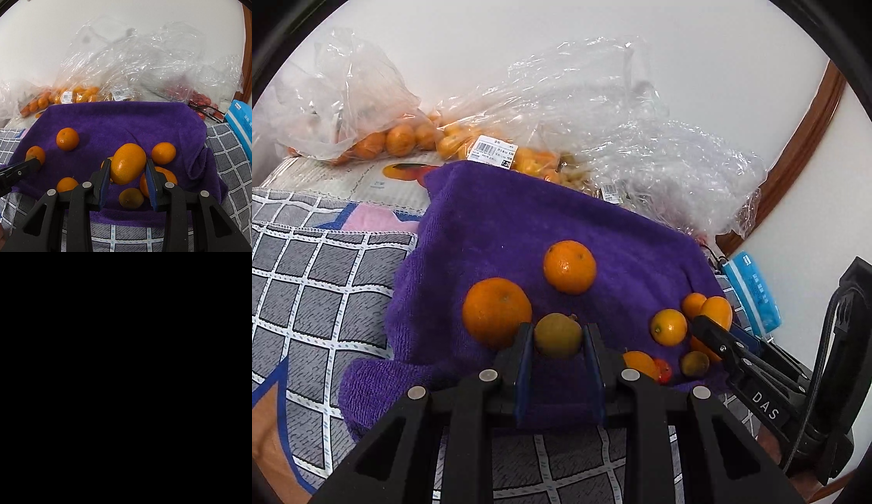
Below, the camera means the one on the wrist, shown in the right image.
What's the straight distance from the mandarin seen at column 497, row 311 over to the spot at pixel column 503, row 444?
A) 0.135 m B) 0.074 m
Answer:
B) 0.074 m
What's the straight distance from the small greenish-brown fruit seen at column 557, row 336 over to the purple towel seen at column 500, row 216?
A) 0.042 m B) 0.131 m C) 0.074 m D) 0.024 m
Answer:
B) 0.131 m
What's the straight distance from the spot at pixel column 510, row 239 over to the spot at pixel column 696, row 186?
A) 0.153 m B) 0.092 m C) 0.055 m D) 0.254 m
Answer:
D) 0.254 m
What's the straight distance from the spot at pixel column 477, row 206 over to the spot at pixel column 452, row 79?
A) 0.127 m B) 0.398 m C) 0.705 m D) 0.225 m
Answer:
D) 0.225 m
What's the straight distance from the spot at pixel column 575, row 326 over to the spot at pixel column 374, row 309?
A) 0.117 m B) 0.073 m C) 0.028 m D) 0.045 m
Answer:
A) 0.117 m
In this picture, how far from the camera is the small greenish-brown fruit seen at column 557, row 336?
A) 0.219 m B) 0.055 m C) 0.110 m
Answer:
C) 0.110 m
